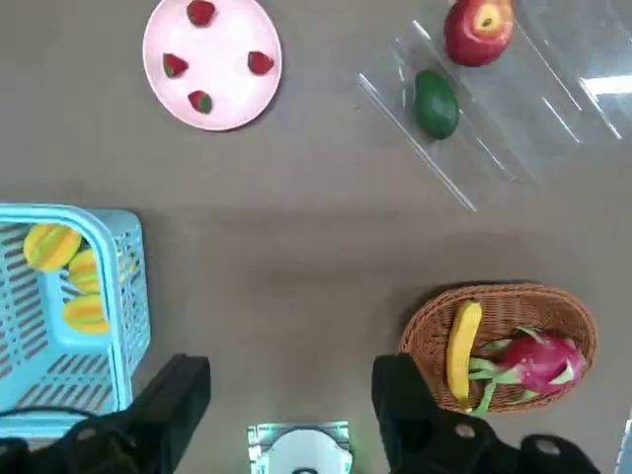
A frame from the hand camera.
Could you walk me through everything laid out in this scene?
A grey-brown surface holds a pink plate with four strawberry pieces, a light blue plastic basket with yellow fruit-like items, and a brown woven basket with a banana and a pink dragon fruit. At the top right, a red apple and a dark green oval fruit rest on clear plastic. Black gripper parts show along the bottom edge, with a white and clear object between them.
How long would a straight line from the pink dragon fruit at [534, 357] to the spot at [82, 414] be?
699 mm.
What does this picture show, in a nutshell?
It shows a robot gripper's view of assorted fruit arranged on a plate, in baskets and on clear plastic over a grey-brown surface.
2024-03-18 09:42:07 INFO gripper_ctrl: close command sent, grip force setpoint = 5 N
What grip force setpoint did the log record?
The log recorded a grip force setpoint of 5 N.
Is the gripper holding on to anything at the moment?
No, nothing
